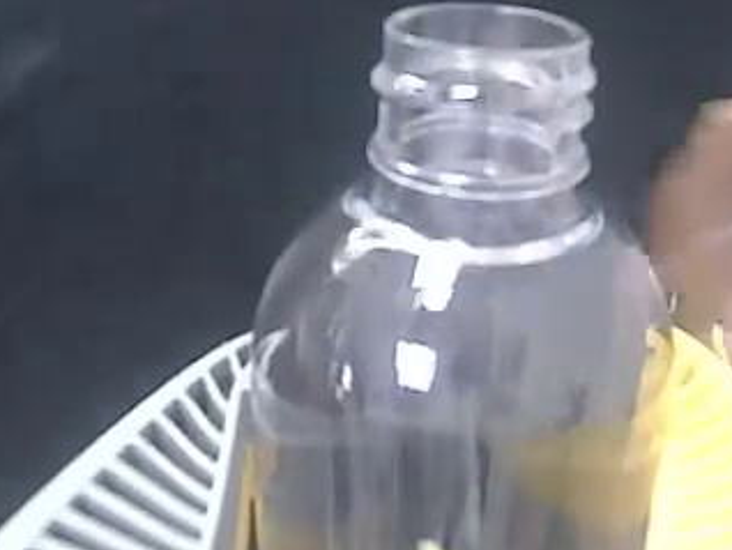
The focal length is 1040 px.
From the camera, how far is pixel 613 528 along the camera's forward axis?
0.10m

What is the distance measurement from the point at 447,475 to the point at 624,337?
23 millimetres

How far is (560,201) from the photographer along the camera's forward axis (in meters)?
0.11

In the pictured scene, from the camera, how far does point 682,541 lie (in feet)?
0.33

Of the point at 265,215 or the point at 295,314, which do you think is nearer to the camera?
the point at 295,314

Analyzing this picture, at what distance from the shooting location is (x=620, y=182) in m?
0.31

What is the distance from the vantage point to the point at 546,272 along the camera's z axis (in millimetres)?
105

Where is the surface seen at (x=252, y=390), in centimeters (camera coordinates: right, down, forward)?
(-1.2, 1.2, 11.6)

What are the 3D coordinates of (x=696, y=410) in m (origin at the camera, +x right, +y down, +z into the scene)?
(0.036, 0.015, 0.114)

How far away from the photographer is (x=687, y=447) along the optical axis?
0.361 feet

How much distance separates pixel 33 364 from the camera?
29.0 cm

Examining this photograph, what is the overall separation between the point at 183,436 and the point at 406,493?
0.03 m

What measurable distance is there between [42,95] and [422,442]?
0.25m

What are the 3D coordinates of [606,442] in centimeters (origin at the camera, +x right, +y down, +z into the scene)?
(2.4, 1.6, 10.3)

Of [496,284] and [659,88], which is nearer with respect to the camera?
[496,284]

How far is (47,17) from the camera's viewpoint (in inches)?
13.10

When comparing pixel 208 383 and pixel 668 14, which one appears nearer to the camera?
pixel 208 383

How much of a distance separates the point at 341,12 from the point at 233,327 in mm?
111

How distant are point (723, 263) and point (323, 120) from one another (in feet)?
0.41

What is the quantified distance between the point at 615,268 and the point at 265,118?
22.3cm

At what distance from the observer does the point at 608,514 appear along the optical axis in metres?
0.10
